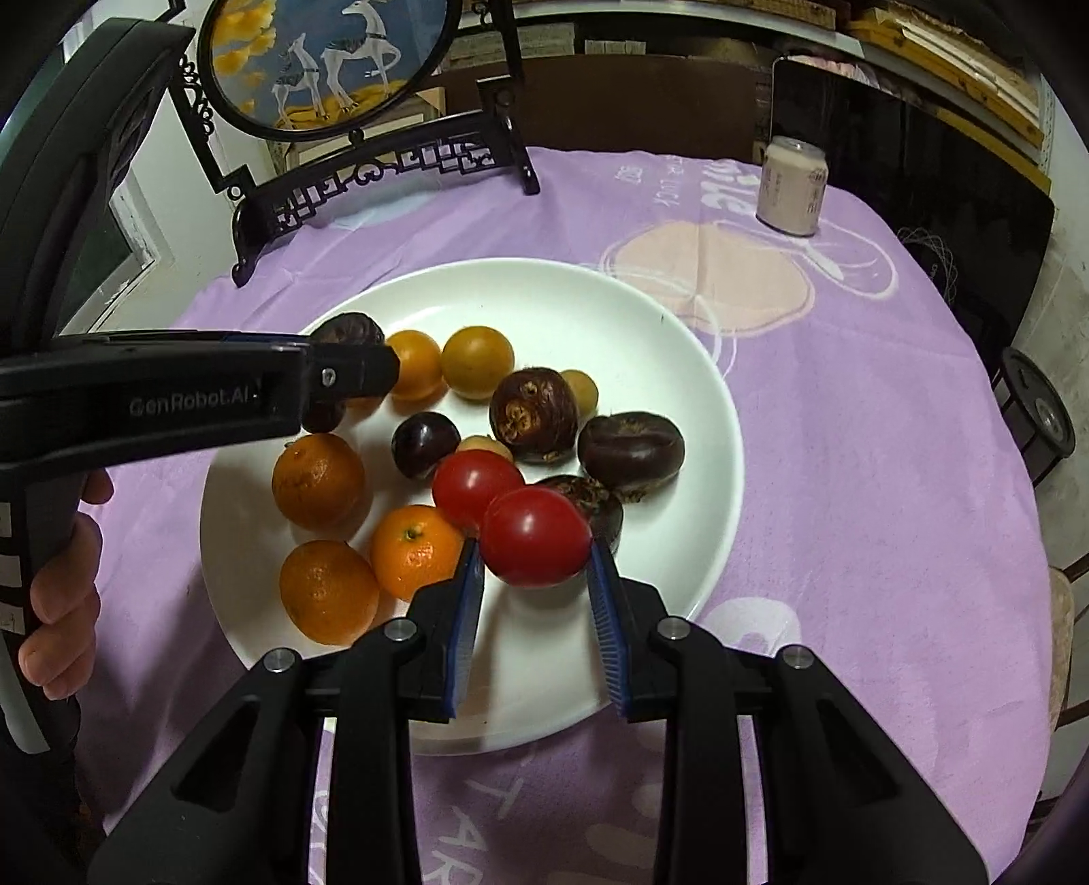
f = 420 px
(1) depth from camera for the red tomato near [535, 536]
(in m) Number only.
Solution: 0.11
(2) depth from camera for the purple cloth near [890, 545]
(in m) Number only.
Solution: 0.14
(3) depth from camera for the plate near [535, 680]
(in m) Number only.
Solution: 0.13
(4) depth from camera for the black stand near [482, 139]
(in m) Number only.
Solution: 0.40
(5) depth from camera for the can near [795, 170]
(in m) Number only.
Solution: 0.26
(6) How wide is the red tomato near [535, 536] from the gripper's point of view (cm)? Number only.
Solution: 3
